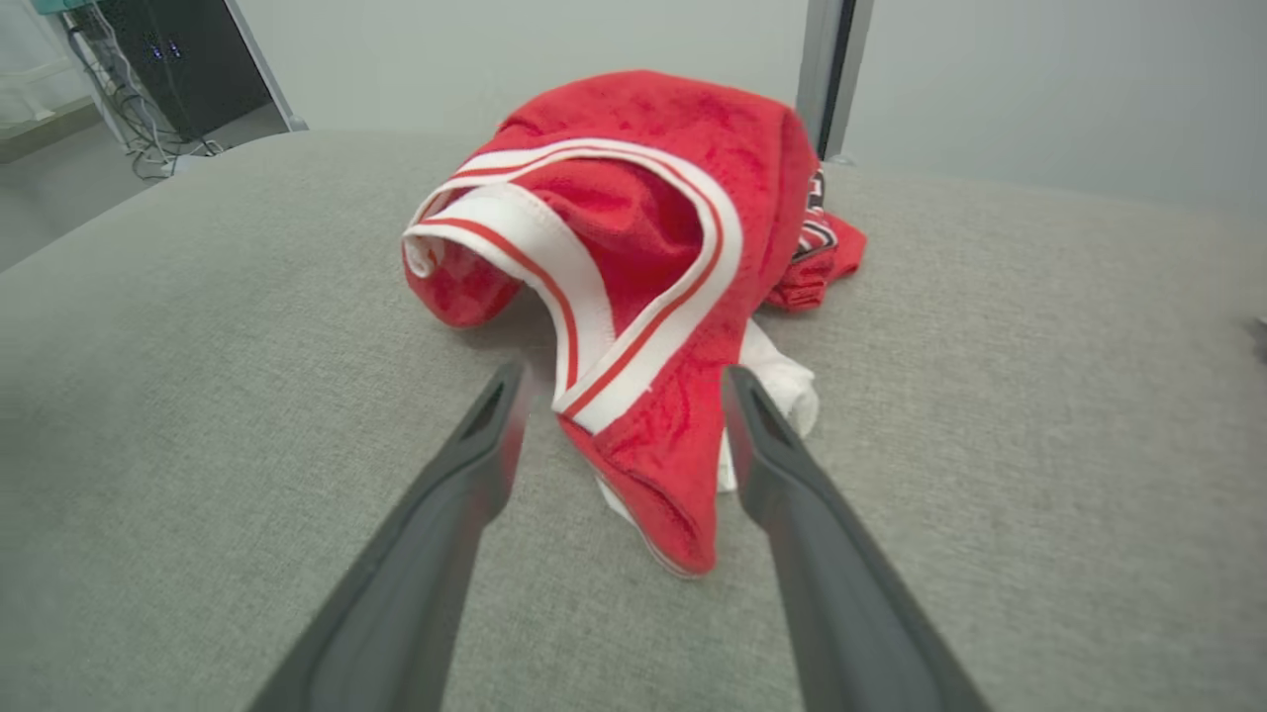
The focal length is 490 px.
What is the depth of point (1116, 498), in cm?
15.4
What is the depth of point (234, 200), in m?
0.390
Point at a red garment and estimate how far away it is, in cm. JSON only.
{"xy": [627, 201], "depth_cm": 15.1}
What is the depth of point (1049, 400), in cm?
18.2
